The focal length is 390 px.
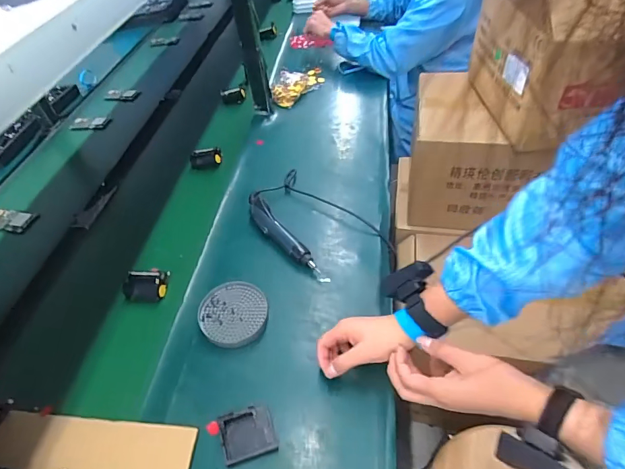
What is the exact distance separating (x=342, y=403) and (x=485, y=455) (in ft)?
1.20

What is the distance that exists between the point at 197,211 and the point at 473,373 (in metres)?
0.64

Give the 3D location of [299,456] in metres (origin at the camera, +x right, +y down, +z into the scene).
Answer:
(-0.018, 0.290, 0.512)

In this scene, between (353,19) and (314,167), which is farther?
(353,19)

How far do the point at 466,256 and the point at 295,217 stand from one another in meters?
0.40

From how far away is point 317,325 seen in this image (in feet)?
2.10

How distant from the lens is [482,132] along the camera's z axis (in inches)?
33.62

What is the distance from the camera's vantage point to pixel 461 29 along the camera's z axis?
1129 mm

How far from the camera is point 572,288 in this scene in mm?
448

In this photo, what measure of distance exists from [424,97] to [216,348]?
2.607ft

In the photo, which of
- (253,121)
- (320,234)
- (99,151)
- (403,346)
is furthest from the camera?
(99,151)

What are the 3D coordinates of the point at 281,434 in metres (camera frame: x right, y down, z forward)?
(-0.044, 0.270, 0.527)

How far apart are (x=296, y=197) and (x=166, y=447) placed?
0.52 m

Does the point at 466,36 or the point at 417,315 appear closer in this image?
the point at 417,315

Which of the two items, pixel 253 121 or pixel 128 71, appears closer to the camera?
pixel 253 121

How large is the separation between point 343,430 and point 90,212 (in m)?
0.73

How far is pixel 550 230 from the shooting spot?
429mm

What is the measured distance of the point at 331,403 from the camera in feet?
1.84

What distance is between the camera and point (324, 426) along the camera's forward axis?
54.0cm

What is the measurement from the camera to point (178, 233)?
82.6 cm

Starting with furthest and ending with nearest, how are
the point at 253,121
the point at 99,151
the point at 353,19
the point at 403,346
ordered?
1. the point at 353,19
2. the point at 99,151
3. the point at 253,121
4. the point at 403,346

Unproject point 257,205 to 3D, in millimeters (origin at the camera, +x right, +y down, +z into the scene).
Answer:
(-114, -59, 797)

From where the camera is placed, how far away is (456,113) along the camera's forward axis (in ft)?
3.08
